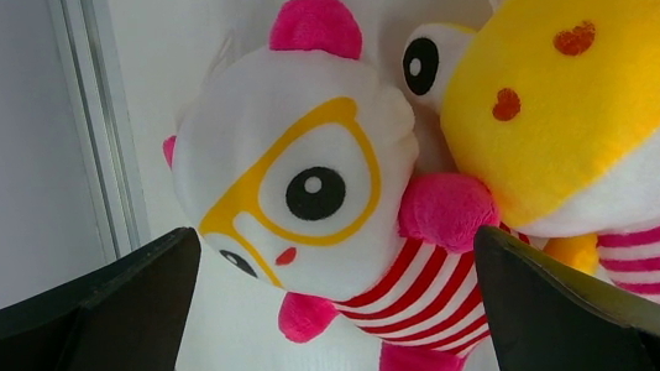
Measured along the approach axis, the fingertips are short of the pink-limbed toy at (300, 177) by 0.030 m.
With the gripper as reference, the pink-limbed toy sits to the left.
